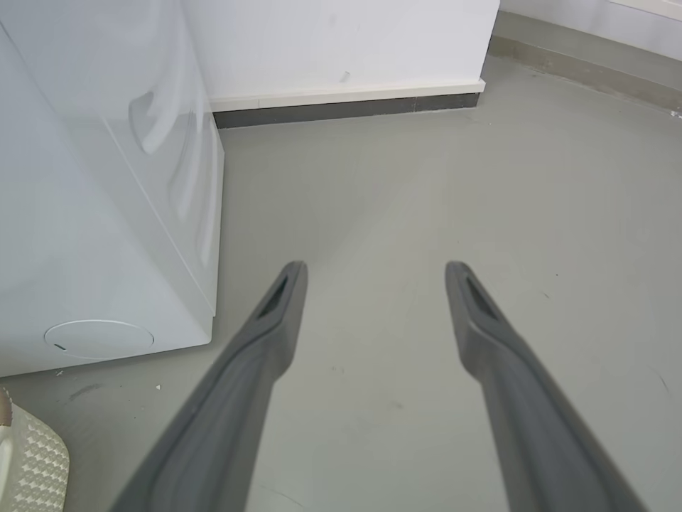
Input: Depth estimate for the spot at pixel 246,412, please.
Output: 7.1 centimetres
Input: Which sits further from the lens, the spot at pixel 384,151 or the spot at pixel 276,483?
Output: The spot at pixel 384,151
Input: Q: distance between the spot at pixel 276,483 and the spot at pixel 259,253?
Output: 36.5 centimetres
Input: What distance is there between the spot at pixel 246,412 and the spot at pixel 678,329?
Output: 74.7 centimetres
Input: Find the distance between the spot at pixel 259,253 and the camera.
Output: 65.1 centimetres
Input: Need depth of the spot at pixel 678,329 from the camera.
Output: 52.7 centimetres
Input: If I'm looking through this camera, how far away is the spot at pixel 170,74?
Output: 50.6 centimetres
